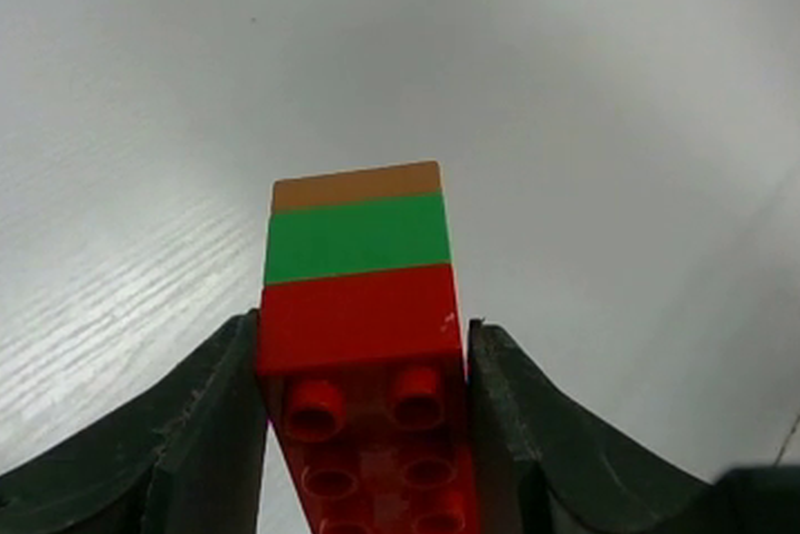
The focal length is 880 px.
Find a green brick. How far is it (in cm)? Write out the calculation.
Position in the image: (383, 233)
Edges: (269, 248), (445, 226)
Size in pixels = √((445 - 269)² + (248 - 226)²) = 177 px
True size ≈ 3.0 cm
Depth = focal length × true size / size in pixels = 880 × 3.0 / 177 = 14.9 cm
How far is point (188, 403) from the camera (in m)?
0.104
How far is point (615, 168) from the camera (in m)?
0.557
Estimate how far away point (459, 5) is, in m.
0.526
